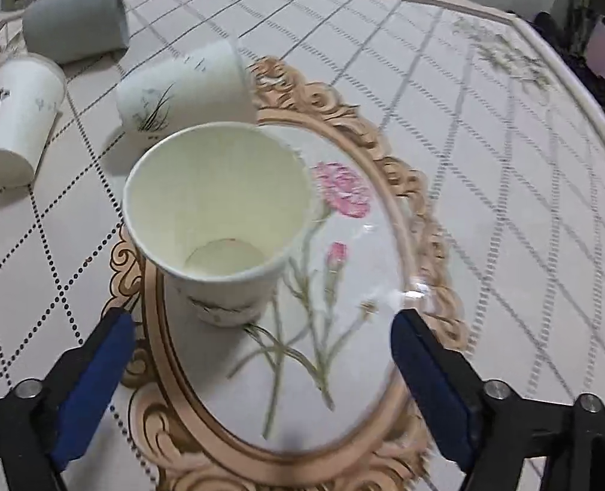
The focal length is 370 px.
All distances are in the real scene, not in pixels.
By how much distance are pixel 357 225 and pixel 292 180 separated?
10.1 cm

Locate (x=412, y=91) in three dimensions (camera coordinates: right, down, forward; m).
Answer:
(0.110, -0.145, 0.323)

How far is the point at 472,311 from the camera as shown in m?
0.220

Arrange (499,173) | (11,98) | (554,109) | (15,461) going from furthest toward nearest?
(554,109) > (499,173) > (11,98) > (15,461)

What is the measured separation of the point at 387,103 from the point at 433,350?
0.269m

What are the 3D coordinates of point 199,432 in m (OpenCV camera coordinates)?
(-0.051, 0.099, 0.170)

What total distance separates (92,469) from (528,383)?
26.5 centimetres

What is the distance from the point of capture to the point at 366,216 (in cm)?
24.6

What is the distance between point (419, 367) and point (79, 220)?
227 millimetres

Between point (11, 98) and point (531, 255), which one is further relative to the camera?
point (531, 255)

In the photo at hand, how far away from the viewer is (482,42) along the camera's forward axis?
0.412 meters

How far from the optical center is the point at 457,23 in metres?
0.429

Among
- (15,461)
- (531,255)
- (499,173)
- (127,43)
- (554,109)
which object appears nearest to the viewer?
(15,461)

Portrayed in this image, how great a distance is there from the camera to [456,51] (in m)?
0.383

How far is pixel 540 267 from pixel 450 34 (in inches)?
13.20

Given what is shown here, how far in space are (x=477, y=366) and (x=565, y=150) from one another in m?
0.278

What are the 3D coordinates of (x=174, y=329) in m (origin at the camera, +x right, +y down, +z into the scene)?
(-0.070, 0.048, 0.194)

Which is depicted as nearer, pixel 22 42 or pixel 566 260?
pixel 566 260

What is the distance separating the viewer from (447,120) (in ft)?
1.014

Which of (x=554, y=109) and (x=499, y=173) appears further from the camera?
(x=554, y=109)

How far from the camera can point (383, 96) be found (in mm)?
314

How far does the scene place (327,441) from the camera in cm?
17.5

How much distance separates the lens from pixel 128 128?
0.218 m
